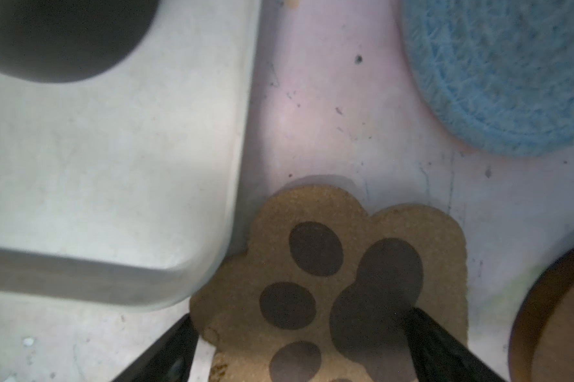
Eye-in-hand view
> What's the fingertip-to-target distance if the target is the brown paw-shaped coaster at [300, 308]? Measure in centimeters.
approx 0.7 centimeters
